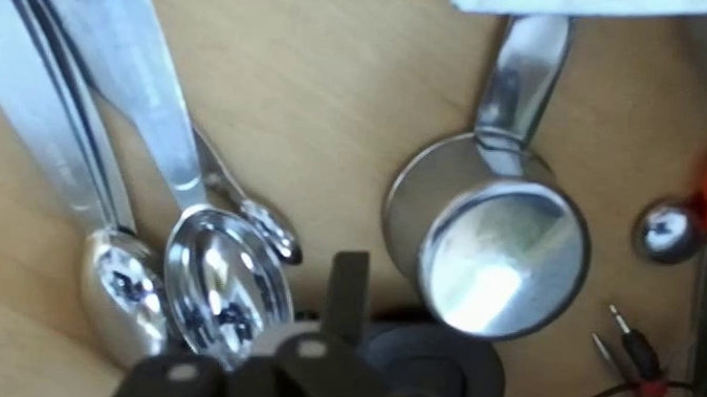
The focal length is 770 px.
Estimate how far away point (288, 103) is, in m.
0.207
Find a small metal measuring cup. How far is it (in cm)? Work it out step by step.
Location: (482, 222)
Edge pixels: (390, 187), (552, 174)
Size in the image = sqrt((552 - 390)^2 + (187 - 174)^2) = 163 px
Real size ≈ 4.5 cm
Distance from the camera = focal length * real size / size in the image = 770 * 4.5 / 163 = 21.3 cm
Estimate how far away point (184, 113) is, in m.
0.190
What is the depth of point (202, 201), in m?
0.199
